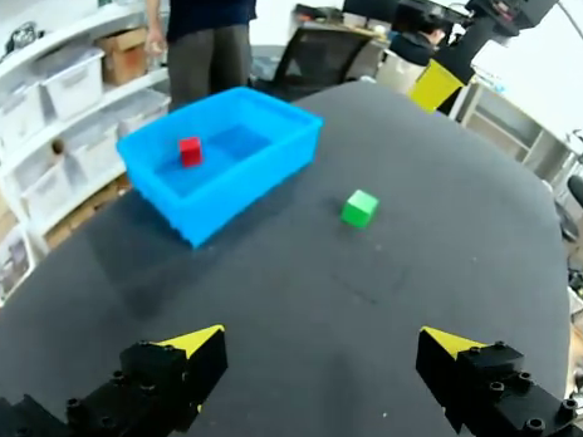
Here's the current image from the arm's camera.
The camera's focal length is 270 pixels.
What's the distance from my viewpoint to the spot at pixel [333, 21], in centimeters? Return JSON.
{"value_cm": 213.7}

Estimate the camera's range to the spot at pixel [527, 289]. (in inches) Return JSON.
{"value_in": 10.7}

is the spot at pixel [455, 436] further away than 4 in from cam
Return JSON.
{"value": true}

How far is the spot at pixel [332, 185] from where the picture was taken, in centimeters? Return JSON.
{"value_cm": 36.3}

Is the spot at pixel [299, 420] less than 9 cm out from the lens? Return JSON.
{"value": false}

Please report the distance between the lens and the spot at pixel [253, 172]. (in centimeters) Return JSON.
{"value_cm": 28.5}

